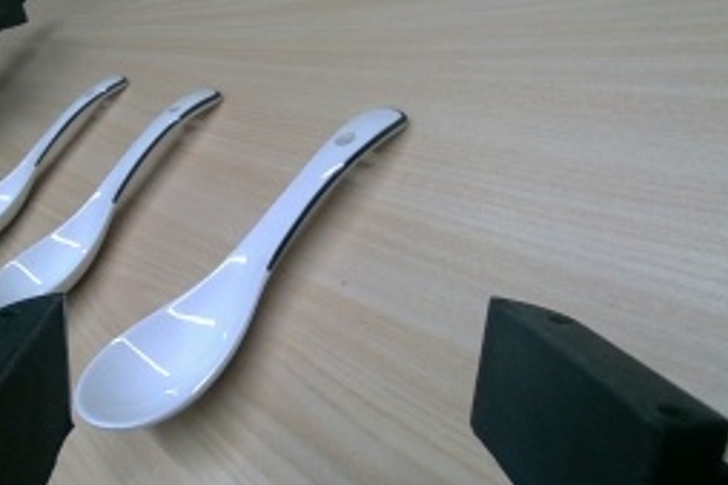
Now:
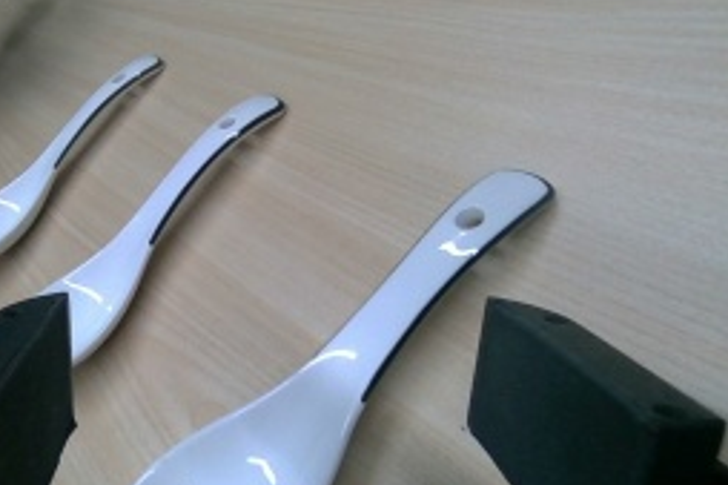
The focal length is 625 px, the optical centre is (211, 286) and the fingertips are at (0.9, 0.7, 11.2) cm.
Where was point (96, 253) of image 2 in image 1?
[68, 220]
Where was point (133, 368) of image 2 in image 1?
[98, 299]
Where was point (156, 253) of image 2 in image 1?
[118, 214]
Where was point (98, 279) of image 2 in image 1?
[71, 234]
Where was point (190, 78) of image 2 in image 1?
[148, 89]
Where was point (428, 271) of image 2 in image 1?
[313, 180]
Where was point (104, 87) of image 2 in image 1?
[77, 101]
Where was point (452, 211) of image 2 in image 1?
[333, 137]
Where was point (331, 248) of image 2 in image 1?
[251, 186]
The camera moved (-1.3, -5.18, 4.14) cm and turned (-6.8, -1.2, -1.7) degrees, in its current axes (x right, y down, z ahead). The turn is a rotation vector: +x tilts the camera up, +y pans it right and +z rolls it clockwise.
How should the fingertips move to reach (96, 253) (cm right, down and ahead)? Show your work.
In image 1: (68, 220)
Lens distortion: small
Corrected for the turn = (68, 220) rotated by (6.8, 1.2, 1.7) degrees = (82, 140)
Shift in y = 140 − 253 = -113 px
Pixels from centre = 140 − 286 = -146 px
Depth = (focal length × move down − pixels from centre × move ahead) ÷ shift = (625 × (-5.18) − (-146) × 4.14) ÷ (-113) = (-3237.5 − (-604.44)) ÷ (-113) = -2633.06 ÷ (-113) = 23.3 cm
Right of the camera = (x − centre x) × depth ÷ focal length = (96 − 211) × 23.3 ÷ 625 = -4.3 cm
Down from the camera = (y − centre y) × depth ÷ focal length = (253 − 286) × 23.3 ÷ 625 = -1.2 cm
From the fingertips = (right, down, depth) − fingertips = (-4.3, -1.2, 23.3) − (0.9, 0.7, 11.2) = (-5.2, -1.9, 12.1) cm
If I closed now, would that point be between the fingertips? no
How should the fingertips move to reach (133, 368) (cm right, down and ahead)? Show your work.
In image 1: (98, 299)
Lens distortion: small
Corrected for the turn = (98, 299) rotated by (6.8, 1.2, 1.7) degrees = (112, 222)
Shift in y = 222 − 368 = -146 px
Pixels from centre = 222 − 286 = -64 px
Depth = (focal length × move down − pixels from centre × move ahead) ÷ shift = (625 × (-5.18) − (-64) × 4.14) ÷ (-146) = (-3237.5 − (-264.96)) ÷ (-146) = -2972.54 ÷ (-146) = 20.4 cm
Right of the camera = (x − centre x) × depth ÷ focal length = (133 − 211) × 20.4 ÷ 625 = -2.5 cm
Down from the camera = (y − centre y) × depth ÷ focal length = (368 − 286) × 20.4 ÷ 625 = 2.7 cm
From the fingertips = (right, down, depth) − fingertips = (-2.5, 2.7, 20.4) − (0.9, 0.7, 11.2) = (-3.4, 2.0, 9.2) cm
If I closed now, would that point be between the fingertips? no
